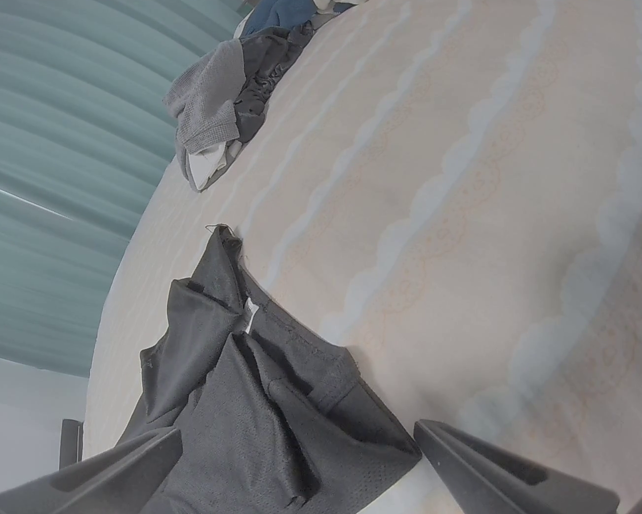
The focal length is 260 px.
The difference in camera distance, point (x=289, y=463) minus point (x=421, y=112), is -6 cm.
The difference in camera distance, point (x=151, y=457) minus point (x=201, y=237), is -26 cm.
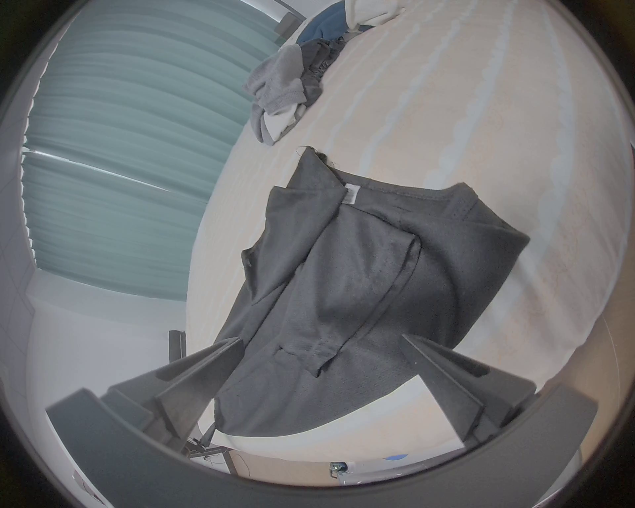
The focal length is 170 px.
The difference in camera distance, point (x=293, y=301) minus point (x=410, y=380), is 9 cm.
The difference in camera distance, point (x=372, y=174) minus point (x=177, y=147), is -88 cm.
